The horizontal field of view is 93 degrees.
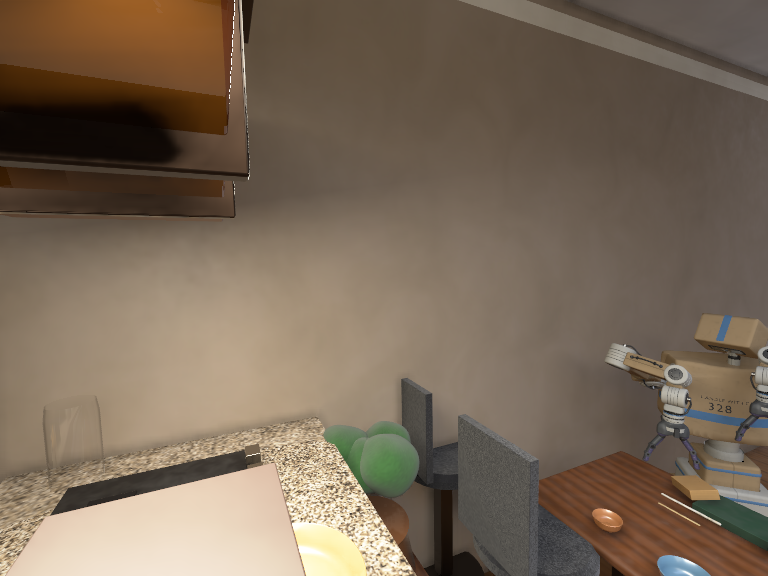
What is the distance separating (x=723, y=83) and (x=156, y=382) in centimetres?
355.2

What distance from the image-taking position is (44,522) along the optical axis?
334 millimetres

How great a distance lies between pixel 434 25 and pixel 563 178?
0.937m

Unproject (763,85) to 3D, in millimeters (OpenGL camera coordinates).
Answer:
(2668, 1424, -2563)

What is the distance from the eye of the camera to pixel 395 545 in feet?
2.485

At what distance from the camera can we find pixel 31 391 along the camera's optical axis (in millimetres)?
1040

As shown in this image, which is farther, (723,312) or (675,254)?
(723,312)

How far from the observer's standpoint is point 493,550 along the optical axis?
103.7 centimetres

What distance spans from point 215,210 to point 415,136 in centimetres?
127.2

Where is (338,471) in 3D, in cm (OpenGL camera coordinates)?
(-12.8, -51.6, -102.6)

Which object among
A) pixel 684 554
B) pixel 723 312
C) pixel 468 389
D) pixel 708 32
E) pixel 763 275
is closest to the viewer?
pixel 684 554

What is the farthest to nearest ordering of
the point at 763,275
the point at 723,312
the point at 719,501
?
the point at 763,275 → the point at 723,312 → the point at 719,501

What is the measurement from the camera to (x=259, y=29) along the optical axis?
4.002 feet

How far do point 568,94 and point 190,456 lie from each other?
2224 millimetres

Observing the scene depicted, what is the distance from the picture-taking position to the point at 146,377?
3.783ft

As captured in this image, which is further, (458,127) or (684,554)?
(458,127)

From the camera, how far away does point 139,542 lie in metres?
0.308

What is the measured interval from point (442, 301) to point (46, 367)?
1351mm

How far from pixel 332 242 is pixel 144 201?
1031 millimetres

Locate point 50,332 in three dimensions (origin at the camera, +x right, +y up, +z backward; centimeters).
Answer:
(-95.9, -12.8, -104.8)

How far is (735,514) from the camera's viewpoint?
1122mm

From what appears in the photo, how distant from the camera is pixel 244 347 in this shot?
1.267 metres

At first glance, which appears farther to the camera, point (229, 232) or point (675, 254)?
point (675, 254)
